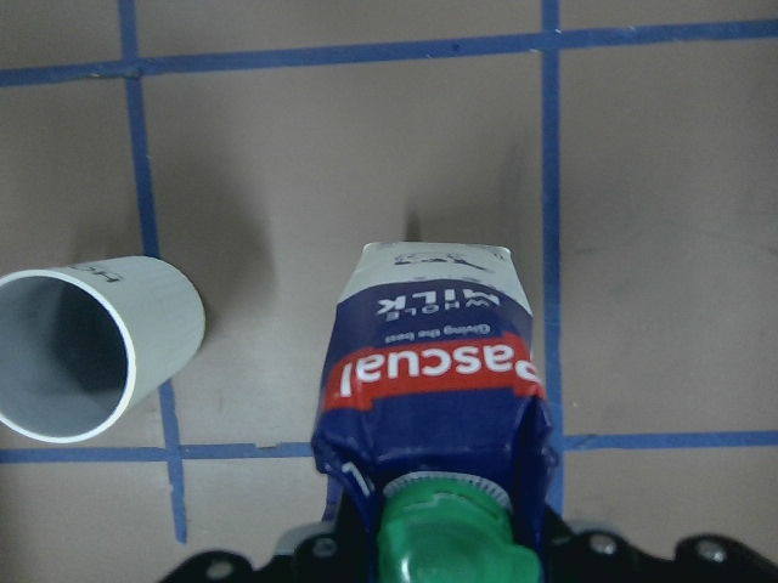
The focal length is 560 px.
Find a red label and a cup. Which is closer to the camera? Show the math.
Red label: pixel (484, 363), depth ~ 15.0 cm
Cup: pixel (95, 333), depth ~ 34.5 cm
Depths: 15.0 < 34.5
Closer: red label
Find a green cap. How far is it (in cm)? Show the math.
Pixel: (444, 533)
Edges: (381, 530), (511, 530)
Apparent size = 511 - 381 = 130 px
Physical size ~ 2.8 cm
Depth = focal length * physical size / apparent size = 560 * 2.8 / 130 = 12.1 cm
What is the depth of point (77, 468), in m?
0.370
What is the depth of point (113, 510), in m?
0.373
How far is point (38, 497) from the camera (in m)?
0.374
